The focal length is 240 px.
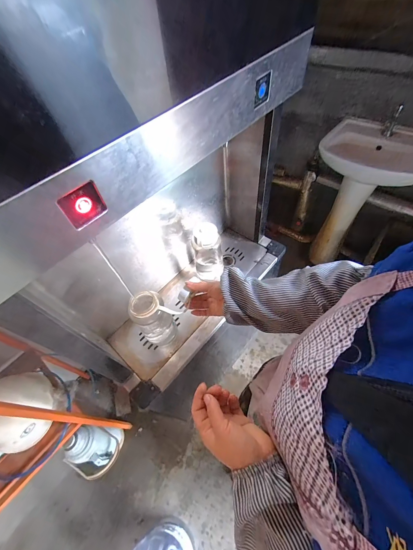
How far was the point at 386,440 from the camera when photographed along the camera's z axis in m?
0.169

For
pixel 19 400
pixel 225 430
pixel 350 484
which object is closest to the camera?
pixel 350 484

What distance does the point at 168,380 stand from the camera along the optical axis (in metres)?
0.623

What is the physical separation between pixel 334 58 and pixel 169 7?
597 millimetres

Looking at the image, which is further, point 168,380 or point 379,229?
point 379,229

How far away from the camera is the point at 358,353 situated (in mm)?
229

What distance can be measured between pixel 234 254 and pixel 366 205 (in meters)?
0.860

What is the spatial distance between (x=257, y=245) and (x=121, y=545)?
134.9cm

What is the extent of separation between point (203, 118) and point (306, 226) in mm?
1395

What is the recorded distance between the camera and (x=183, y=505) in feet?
3.430

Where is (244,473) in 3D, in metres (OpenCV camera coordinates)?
(0.043, 0.224, 0.275)

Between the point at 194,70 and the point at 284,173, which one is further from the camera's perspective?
the point at 284,173

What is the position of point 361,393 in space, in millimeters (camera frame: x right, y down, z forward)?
(126, 97, 197)

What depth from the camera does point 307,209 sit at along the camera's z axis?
4.770 ft

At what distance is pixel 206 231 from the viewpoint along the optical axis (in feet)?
2.096

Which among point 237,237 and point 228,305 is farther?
point 237,237

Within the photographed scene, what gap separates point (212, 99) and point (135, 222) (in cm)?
42.2

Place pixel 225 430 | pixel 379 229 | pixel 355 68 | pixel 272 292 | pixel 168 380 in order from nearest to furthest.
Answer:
pixel 225 430 < pixel 272 292 < pixel 168 380 < pixel 355 68 < pixel 379 229

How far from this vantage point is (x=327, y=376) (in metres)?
0.222

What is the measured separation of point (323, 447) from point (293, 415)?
0.042 m

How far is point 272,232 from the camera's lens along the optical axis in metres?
1.645

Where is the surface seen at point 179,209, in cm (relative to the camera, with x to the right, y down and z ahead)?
(-7.4, -18.1, 65.8)

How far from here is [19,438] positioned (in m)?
0.775
